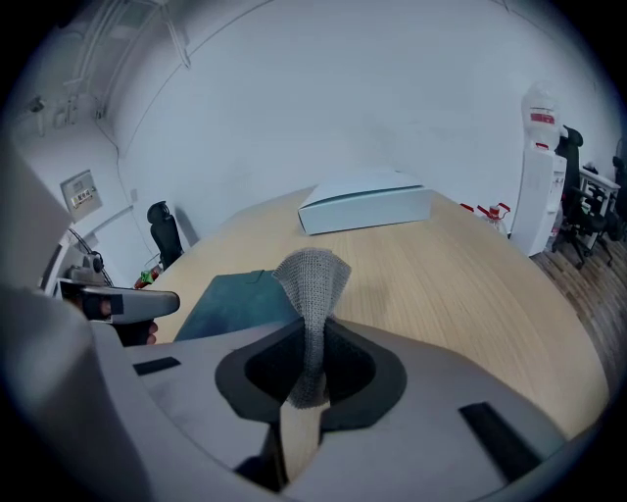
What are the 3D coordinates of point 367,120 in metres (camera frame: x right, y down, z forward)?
(0.286, -0.682, 0.639)

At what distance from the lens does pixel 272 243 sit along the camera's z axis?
33.8 centimetres

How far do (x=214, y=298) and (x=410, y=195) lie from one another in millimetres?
353

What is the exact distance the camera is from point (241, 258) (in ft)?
1.07

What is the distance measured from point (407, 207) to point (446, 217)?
82 mm

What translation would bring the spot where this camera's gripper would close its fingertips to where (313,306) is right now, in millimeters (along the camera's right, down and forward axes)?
(6, -12, -10)

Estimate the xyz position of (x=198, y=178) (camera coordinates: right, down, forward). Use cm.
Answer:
(-98.2, -56.1, 99.6)

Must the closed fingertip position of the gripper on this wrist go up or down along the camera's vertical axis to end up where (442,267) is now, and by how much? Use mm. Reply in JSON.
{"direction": "up", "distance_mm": 28}

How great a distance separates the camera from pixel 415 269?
6.09 inches

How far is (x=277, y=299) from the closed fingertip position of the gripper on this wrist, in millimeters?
65

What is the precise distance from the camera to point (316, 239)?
28.6 cm

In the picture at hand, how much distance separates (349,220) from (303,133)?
2.542 ft

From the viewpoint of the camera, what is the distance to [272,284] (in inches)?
7.18

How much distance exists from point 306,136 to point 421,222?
0.82 meters

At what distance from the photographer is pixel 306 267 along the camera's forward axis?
10.6 cm

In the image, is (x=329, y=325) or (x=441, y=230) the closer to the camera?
(x=329, y=325)

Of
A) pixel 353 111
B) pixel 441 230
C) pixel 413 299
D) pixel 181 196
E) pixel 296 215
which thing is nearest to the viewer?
pixel 413 299

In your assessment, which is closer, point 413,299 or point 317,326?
point 317,326

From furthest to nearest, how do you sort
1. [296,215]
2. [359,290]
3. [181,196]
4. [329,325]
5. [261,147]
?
[181,196]
[261,147]
[296,215]
[359,290]
[329,325]

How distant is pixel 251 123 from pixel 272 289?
41.52 inches

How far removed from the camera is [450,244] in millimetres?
163

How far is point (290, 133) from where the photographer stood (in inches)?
29.39

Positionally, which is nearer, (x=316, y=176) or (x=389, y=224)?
(x=389, y=224)

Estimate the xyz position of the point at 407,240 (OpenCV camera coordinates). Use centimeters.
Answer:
(13.6, -0.7, 20.0)

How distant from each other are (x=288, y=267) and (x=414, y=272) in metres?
0.14

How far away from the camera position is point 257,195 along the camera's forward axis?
1.00m

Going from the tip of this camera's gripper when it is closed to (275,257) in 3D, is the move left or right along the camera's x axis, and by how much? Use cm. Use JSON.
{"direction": "left", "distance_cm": 6.9}
